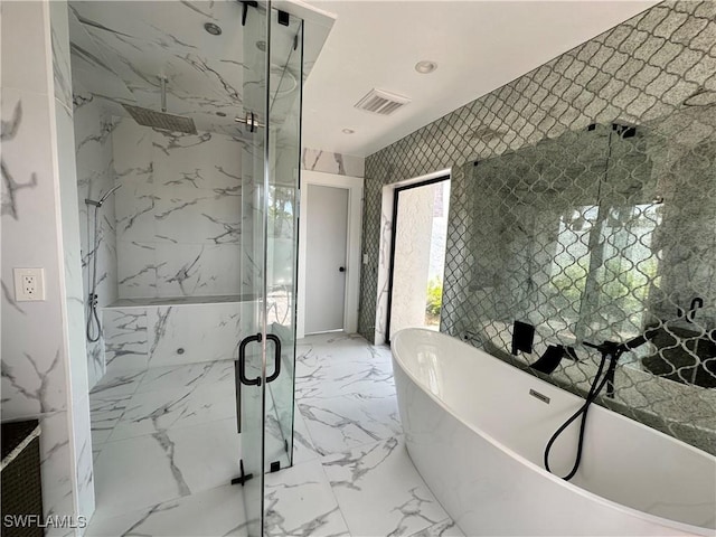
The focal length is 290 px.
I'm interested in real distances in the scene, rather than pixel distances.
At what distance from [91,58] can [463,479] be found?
11.3 feet

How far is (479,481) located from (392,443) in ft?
2.81

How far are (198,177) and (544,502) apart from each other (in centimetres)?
396

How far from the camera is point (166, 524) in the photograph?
4.59 feet

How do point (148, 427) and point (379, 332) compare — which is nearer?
point (148, 427)

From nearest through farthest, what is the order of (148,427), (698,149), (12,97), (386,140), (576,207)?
(12,97) < (698,149) < (576,207) < (148,427) < (386,140)

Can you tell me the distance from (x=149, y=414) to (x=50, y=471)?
1.11 meters

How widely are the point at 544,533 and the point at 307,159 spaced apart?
12.2 ft

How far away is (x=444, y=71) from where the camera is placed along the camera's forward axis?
1.90 metres

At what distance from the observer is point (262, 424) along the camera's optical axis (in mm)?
1092

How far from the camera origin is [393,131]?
119 inches

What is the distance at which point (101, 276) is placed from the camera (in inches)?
107

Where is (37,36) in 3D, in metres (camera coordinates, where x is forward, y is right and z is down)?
(1.05, -1.17, -0.85)

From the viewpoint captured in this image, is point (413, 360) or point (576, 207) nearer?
point (576, 207)

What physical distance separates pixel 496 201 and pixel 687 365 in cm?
138

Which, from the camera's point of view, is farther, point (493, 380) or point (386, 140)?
point (386, 140)

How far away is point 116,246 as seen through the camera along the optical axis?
3.10 m

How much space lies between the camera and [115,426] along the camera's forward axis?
2.06m

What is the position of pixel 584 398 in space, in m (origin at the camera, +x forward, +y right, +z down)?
(1.58, 1.24, 0.71)

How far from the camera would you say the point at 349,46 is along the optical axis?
5.58ft

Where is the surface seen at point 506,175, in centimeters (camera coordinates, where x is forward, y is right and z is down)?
(211, 109, -69)

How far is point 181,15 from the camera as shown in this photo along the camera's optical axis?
1.56 meters

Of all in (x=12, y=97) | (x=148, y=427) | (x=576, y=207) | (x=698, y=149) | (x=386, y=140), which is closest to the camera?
(x=12, y=97)
